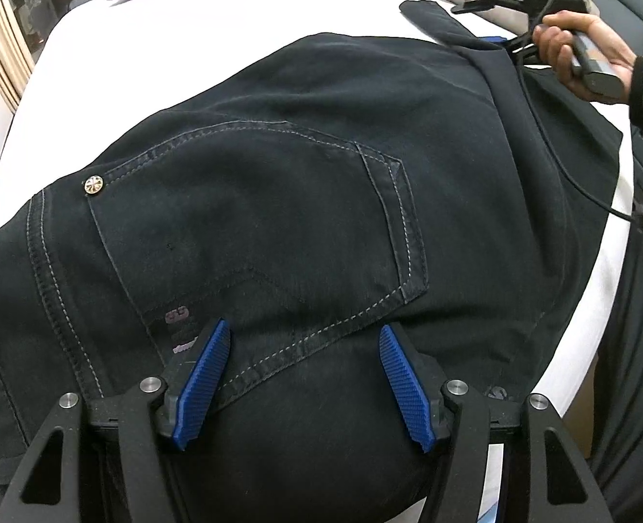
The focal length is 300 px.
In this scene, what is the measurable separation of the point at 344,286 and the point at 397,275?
0.081 feet

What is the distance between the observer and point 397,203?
13.7cm

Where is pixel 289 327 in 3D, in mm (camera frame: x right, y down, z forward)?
(-13, 26, 117)

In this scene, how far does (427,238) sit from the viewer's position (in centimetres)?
13.5

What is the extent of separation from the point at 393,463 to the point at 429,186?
132 millimetres

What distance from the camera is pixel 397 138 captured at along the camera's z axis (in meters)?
0.152

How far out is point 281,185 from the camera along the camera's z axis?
0.127 meters

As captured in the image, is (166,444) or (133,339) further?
(133,339)

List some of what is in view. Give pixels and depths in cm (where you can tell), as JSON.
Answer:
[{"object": "pants", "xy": [293, 210], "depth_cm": 12.6}, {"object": "back pocket", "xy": [259, 214], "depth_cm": 12.4}, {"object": "white bed", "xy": [197, 31]}]

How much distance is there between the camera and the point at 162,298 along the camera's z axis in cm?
10.6

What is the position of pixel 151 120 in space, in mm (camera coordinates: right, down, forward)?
(-87, -73, 124)

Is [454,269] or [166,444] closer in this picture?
[166,444]

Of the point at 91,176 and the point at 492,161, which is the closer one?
the point at 91,176

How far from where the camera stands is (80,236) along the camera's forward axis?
0.097m

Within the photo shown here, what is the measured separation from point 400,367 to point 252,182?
95 millimetres

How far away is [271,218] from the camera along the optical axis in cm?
12.4

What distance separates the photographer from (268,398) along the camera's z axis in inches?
4.15

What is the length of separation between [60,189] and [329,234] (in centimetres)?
13.2
